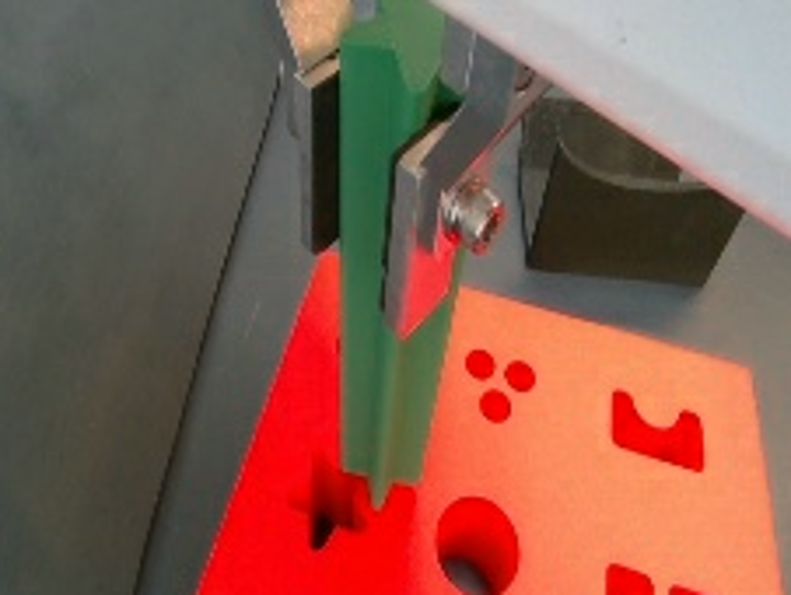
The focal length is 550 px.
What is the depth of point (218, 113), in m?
0.408
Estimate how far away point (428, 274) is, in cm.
13.4
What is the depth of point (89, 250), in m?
0.300
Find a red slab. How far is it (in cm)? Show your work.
Position in the image: (607, 491)
Edge pixels: (222, 537), (771, 537)
Size in pixels = 771 - 222 = 549 px
Actual size ≈ 23.6 cm
Depth = focal length * actual size / size in pixels = 550 * 23.6 / 549 = 23.6 cm
